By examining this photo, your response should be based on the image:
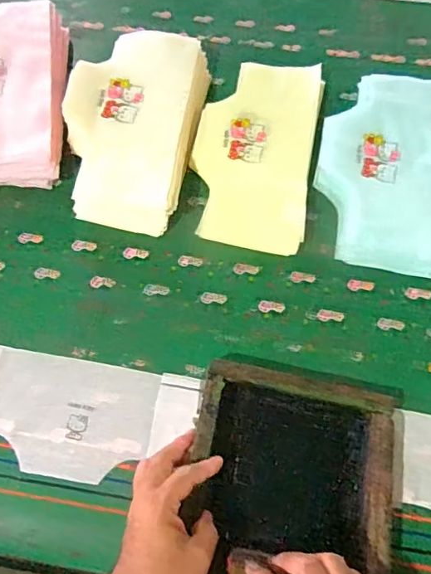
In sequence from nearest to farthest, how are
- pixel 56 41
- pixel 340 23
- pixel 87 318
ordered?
pixel 87 318 → pixel 56 41 → pixel 340 23

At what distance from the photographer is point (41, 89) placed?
73.5 cm

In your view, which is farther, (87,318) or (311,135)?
(311,135)

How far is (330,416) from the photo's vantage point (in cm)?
58.0

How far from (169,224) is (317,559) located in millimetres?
439

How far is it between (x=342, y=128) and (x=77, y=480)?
2.017 feet

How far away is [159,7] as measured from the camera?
0.928 m

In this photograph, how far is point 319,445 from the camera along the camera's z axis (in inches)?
22.65

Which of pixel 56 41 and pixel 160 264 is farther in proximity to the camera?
pixel 56 41

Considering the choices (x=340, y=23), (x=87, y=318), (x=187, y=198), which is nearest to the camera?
(x=87, y=318)

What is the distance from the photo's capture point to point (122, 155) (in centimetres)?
67.4

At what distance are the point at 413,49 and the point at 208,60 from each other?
1.204ft

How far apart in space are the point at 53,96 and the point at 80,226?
0.684 ft

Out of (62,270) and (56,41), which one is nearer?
(62,270)

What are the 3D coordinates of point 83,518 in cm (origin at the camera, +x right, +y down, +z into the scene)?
(-15.2, 26.5, 55.3)

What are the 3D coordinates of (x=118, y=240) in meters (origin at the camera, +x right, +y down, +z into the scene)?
(-0.137, -0.066, 0.676)

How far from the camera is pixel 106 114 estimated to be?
69.4cm

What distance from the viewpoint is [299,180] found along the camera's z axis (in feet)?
2.375

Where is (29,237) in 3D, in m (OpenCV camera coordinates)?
(-0.266, -0.071, 0.680)

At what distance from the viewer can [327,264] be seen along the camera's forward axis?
693mm

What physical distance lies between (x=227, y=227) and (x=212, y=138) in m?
0.148

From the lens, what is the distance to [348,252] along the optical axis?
2.261ft

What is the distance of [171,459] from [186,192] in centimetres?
37.6
